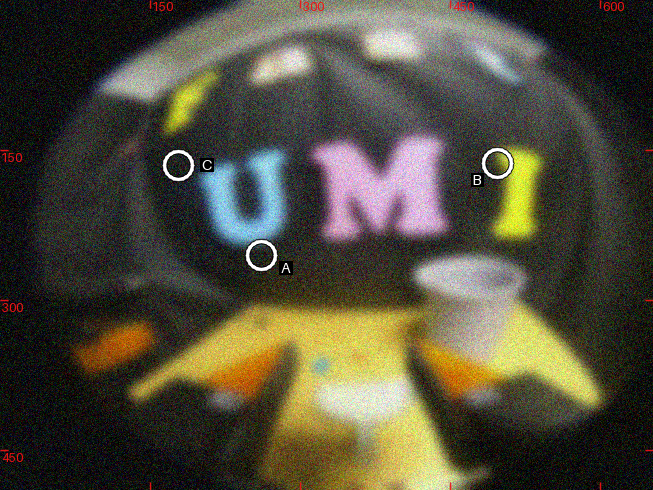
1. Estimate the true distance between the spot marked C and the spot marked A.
approx. 541 millimetres
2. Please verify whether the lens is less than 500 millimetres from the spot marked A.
no
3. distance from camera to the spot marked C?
approx. 653 millimetres
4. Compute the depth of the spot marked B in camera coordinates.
approx. 441 millimetres
